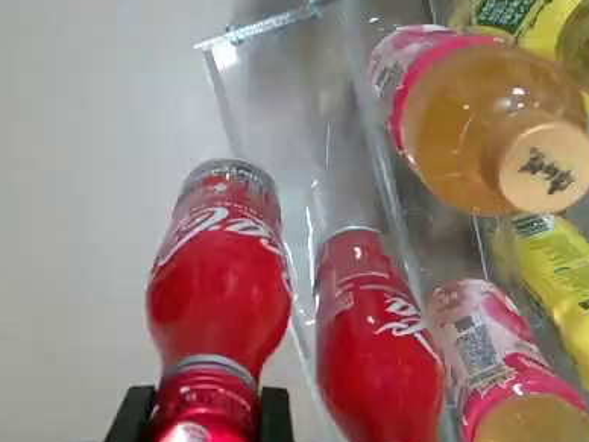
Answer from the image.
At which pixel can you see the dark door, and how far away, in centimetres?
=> not in view
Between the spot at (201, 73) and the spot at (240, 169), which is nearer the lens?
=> spot at (240, 169)
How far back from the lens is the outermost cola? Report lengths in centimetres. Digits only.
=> 17.9
